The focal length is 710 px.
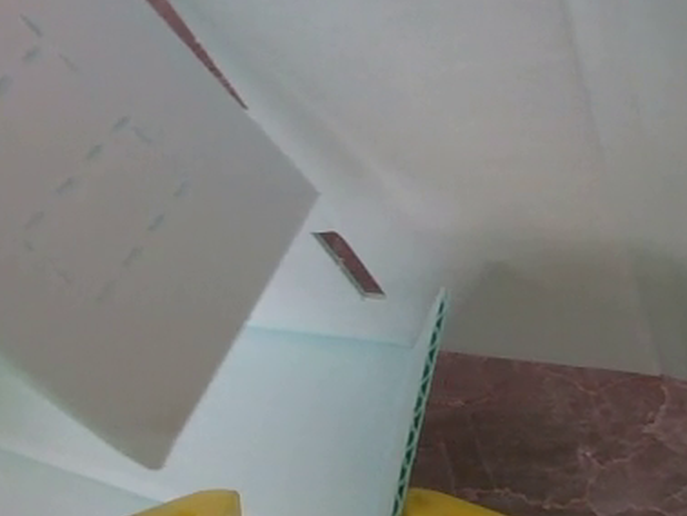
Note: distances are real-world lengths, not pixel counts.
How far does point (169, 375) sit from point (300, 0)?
3.7cm

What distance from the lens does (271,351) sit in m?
0.149

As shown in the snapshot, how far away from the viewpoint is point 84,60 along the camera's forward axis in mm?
61

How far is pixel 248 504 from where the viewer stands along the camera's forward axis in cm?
13.8

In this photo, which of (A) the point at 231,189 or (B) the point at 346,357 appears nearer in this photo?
(A) the point at 231,189

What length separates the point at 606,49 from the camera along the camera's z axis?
6.1 cm

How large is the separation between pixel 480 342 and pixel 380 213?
39 mm

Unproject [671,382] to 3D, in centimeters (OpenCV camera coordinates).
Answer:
(8.2, 3.1, 18.0)

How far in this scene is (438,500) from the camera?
0.284 feet

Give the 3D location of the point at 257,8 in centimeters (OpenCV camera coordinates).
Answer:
(-0.9, -2.5, 7.1)

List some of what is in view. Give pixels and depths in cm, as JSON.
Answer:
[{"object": "folded panel", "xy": [20, 173], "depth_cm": 5.6}]

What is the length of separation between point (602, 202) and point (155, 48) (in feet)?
0.166

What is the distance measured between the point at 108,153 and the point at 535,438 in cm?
15.7

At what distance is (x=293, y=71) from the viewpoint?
7.8 cm

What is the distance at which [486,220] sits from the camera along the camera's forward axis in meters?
0.092

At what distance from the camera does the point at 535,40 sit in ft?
0.209

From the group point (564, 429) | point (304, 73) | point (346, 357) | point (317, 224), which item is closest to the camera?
point (304, 73)

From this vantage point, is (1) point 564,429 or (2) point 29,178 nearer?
(2) point 29,178
